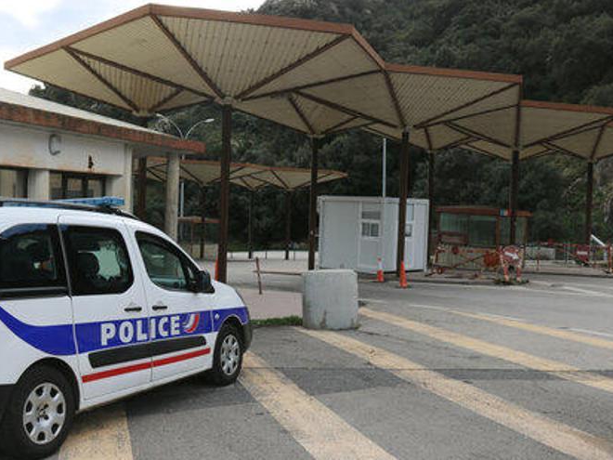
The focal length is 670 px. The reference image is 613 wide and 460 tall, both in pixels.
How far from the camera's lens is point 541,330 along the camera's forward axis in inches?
474

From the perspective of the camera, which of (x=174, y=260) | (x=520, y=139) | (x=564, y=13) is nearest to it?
(x=174, y=260)

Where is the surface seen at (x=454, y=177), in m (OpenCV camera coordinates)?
(12.19, -4.37, 56.36)

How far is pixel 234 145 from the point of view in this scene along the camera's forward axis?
71.3 m

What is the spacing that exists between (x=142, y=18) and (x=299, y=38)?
10.8ft

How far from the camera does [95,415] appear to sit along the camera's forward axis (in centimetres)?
594

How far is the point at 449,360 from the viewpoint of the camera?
906 cm

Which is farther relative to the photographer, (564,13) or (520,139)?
(564,13)

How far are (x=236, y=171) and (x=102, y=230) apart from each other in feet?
92.8

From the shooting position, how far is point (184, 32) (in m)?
13.9

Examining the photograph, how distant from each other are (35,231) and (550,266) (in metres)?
30.5

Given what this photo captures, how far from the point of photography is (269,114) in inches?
943

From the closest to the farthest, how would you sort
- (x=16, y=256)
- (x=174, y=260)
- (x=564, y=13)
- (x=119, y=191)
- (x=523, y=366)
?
(x=16, y=256)
(x=174, y=260)
(x=523, y=366)
(x=119, y=191)
(x=564, y=13)

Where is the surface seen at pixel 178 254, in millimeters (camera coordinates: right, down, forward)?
(-1259, 238, 6598)

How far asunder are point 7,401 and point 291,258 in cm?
3625

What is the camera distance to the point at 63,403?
16.2ft

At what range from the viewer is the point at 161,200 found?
63176mm

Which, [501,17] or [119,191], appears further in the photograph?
[501,17]

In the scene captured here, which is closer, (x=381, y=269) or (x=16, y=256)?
(x=16, y=256)

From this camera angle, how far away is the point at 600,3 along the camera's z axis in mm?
69300

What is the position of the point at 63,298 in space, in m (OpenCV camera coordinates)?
(-1.83, 0.52, 5.02)

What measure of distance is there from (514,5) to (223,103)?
234 feet

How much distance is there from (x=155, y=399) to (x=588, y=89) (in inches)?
2454
